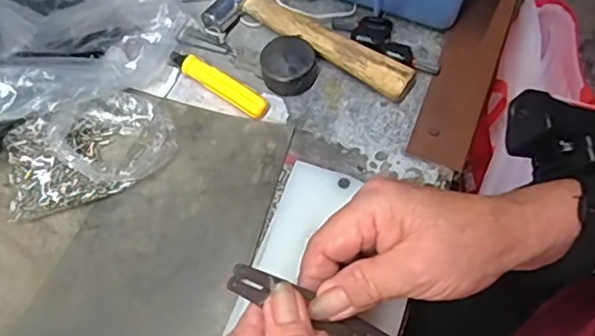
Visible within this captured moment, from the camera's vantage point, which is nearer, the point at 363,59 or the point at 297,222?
the point at 297,222

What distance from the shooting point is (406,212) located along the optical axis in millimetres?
273

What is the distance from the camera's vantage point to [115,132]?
413mm

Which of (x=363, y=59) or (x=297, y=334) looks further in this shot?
(x=363, y=59)

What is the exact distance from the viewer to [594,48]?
120.1 cm

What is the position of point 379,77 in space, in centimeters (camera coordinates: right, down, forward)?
(5.6, -6.2, 40.8)

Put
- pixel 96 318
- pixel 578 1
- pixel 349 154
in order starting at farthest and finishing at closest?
pixel 578 1, pixel 349 154, pixel 96 318

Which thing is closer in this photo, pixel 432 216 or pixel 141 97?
pixel 432 216

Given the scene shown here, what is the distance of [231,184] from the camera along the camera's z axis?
39.5cm

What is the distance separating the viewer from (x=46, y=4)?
0.420 meters

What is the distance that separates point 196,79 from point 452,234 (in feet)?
0.765

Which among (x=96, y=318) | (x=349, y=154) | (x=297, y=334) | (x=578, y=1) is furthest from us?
(x=578, y=1)

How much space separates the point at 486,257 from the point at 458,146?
5.46 inches

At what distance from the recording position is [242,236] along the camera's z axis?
376 mm

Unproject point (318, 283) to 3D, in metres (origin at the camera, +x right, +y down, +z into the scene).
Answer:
(0.010, 0.056, 0.291)

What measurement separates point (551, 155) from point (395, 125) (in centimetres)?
11.8

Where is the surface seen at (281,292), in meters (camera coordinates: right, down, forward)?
(-0.007, 0.056, 0.271)

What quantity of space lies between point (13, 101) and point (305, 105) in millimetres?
186

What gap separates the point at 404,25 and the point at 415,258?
8.98 inches

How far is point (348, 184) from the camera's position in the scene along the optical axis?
1.259 feet

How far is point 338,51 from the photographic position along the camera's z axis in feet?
1.376

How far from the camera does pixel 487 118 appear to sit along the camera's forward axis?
3.038ft

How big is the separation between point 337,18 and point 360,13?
0.022 m
